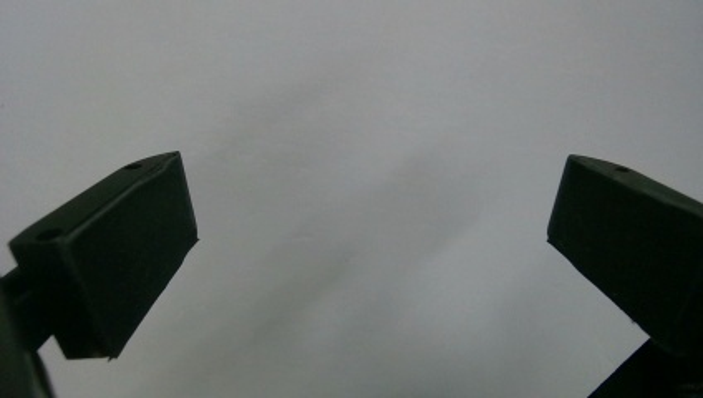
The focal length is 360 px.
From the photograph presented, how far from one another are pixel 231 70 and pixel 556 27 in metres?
0.191

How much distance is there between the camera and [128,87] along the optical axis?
7.32 inches

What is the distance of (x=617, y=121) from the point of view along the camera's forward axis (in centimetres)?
19.1

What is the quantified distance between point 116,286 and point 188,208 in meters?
0.027

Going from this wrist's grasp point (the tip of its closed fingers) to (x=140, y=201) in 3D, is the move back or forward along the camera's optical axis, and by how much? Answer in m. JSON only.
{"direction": "back", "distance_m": 0.039}

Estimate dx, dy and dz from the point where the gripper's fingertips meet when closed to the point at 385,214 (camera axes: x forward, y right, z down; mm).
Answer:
(59, 11, 12)

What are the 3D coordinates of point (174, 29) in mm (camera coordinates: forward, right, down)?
(201, -99, -96)

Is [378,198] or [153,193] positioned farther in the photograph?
[378,198]

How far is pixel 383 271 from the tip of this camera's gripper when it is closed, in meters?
0.062

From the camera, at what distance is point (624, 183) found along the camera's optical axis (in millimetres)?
68

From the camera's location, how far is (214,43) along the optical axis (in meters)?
0.198

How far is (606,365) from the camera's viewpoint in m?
0.148

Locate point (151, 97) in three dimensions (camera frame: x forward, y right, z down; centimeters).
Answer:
(18.4, -10.3, -5.3)

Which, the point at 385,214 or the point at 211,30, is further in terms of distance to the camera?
the point at 211,30

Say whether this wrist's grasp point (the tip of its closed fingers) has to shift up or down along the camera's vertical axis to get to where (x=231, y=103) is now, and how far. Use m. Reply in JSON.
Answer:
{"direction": "up", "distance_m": 0.045}

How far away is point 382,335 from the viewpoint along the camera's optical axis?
148 mm

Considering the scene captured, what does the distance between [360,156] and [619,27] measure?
0.594 ft

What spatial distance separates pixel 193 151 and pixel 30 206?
74mm

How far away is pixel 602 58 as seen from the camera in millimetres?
206

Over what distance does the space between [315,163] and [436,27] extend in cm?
11.2

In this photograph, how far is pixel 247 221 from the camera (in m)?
0.163

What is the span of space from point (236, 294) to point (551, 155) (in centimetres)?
16.6

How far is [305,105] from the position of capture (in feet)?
0.611

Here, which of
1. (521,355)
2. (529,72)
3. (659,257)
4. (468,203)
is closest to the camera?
(659,257)

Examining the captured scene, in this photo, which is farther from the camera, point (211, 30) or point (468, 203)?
point (211, 30)

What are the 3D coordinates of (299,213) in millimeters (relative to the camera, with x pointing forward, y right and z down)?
(165, -24, 6)

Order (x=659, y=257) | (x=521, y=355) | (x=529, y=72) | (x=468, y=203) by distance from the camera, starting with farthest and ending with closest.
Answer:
(x=529, y=72) → (x=468, y=203) → (x=521, y=355) → (x=659, y=257)
